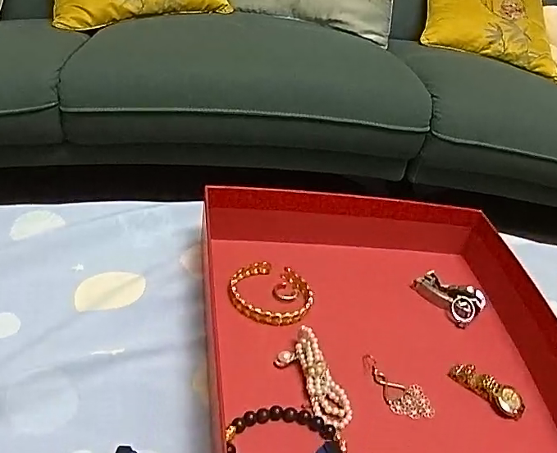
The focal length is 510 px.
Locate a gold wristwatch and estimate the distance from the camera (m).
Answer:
[489, 391], 0.303 m

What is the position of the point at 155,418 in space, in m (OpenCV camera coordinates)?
(-0.067, 0.104, 0.259)

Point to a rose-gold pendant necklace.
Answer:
[403, 395]

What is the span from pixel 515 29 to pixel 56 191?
4.176 ft

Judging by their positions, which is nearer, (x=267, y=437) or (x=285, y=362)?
(x=267, y=437)

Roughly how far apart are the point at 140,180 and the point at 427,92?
2.237 feet

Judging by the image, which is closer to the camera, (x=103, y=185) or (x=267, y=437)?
(x=267, y=437)

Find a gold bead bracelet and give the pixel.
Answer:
(267, 297)

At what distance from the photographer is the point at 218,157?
97.8 centimetres

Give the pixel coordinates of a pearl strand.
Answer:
(321, 379)

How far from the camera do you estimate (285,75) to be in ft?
3.02

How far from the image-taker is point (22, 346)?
0.28m

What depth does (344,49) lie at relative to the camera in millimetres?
1052

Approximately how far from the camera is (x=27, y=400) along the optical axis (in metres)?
0.25

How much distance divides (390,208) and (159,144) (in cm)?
64.2

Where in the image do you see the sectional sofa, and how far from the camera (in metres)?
(226,86), 0.890 metres

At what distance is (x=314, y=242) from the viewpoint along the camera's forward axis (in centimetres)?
41.5

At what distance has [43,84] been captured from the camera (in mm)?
840

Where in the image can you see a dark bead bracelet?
(280, 427)

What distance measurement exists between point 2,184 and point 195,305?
39.70 inches

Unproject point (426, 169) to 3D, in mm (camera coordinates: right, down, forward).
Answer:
(314, -129, 1052)

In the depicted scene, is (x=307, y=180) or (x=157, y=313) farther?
(x=307, y=180)

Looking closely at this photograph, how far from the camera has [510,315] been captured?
366 millimetres
